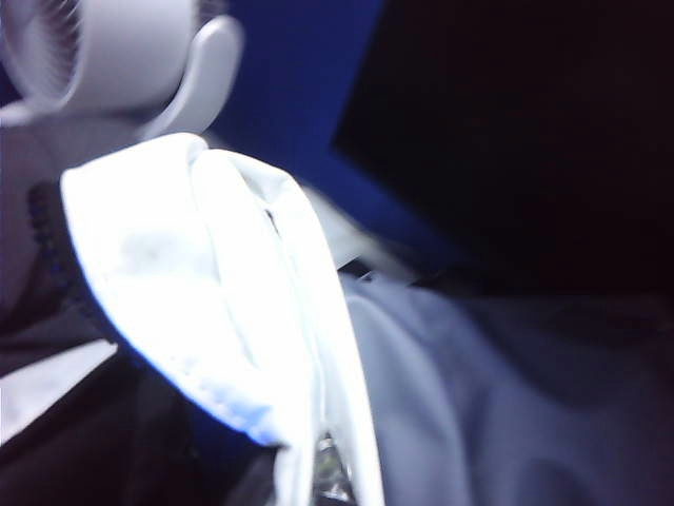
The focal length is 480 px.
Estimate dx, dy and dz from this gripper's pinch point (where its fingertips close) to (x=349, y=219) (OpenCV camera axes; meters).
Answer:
(0.016, -0.076, 0.495)

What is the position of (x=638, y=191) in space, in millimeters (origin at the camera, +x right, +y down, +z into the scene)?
(184, -37, 299)

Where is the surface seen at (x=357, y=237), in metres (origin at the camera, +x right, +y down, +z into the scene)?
(0.018, -0.017, 0.590)

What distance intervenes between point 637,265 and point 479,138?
5.29 inches

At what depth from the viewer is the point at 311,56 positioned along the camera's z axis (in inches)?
21.65

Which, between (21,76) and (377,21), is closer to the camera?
(377,21)

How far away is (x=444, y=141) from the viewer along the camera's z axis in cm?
36.6

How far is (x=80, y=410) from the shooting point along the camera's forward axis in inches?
8.80

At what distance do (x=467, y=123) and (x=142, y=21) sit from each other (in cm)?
28.0

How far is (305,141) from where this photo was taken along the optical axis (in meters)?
0.59

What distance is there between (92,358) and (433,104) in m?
0.28

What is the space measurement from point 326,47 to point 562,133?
1.014ft

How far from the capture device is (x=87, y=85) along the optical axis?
1.303ft

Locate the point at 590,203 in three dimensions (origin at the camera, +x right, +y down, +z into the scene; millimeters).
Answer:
(164, -31, 319)

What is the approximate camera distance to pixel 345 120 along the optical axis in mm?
413

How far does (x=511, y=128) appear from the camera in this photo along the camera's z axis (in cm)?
33.4

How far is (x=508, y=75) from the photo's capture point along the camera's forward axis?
1.060 feet

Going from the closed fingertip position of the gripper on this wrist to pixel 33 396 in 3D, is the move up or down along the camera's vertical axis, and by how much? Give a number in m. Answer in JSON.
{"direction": "down", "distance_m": 0.039}

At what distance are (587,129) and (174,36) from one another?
0.35m

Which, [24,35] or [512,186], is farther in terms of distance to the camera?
[24,35]

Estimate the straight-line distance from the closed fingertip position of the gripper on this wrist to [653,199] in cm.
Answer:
29.1

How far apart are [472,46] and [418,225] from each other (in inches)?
8.84

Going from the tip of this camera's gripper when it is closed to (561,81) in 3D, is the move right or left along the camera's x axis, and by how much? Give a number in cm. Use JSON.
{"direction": "right", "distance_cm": 14.7}

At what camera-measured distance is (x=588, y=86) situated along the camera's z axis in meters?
0.30

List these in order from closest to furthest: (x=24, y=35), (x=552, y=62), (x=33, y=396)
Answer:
(x=33, y=396)
(x=552, y=62)
(x=24, y=35)

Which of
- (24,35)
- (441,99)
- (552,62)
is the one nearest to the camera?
(552,62)

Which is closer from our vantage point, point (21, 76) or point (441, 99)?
point (441, 99)
